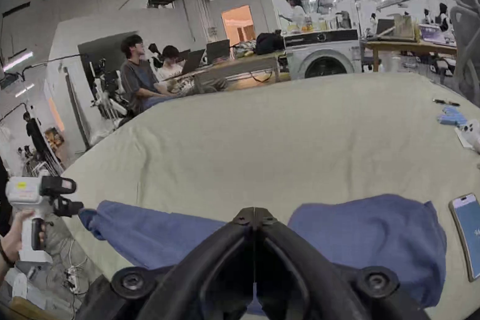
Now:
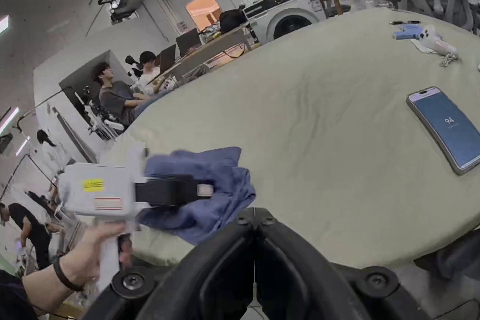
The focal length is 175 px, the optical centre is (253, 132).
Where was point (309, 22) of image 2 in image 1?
[344, 69]
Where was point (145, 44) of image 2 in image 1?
[172, 38]
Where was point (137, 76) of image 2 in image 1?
[156, 66]
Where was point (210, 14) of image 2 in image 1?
[242, 28]
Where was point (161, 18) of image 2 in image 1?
[195, 17]
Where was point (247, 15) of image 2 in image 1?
[285, 44]
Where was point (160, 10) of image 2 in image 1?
[196, 9]
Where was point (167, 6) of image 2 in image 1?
[204, 7]
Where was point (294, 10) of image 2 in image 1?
[333, 53]
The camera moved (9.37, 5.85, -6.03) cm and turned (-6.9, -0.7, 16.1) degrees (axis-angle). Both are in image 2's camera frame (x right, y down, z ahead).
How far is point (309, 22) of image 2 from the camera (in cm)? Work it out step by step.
Match in image 1: (344, 69)
Lens distortion: too large to triangulate
Depth by eye ≈ 118.6 cm
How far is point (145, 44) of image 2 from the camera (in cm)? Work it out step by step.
Match in image 1: (172, 38)
Lens distortion: too large to triangulate
Depth by eye ≈ 466.4 cm
